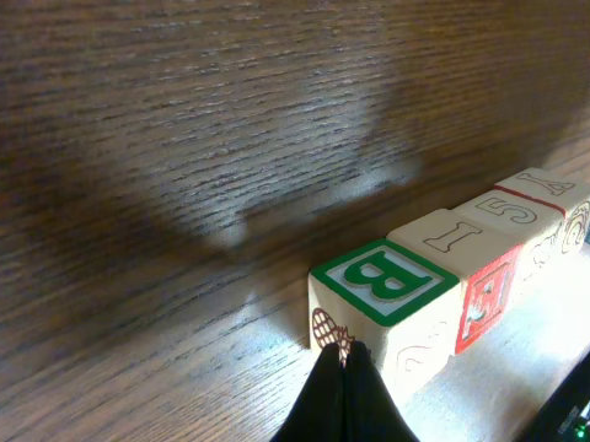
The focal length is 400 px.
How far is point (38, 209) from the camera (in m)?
0.06
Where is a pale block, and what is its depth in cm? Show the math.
Position in the image: (566, 194)
Endpoints: (526, 169), (586, 228)
Apparent size = √((586 − 526)² + (228 − 169)²) = 84 px
Real size ≈ 3.3 cm
Distance from the camera = focal length × real size ÷ apparent size = 400 × 3.3 ÷ 84 = 15.7 cm
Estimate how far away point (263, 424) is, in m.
0.12
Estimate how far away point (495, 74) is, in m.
0.13
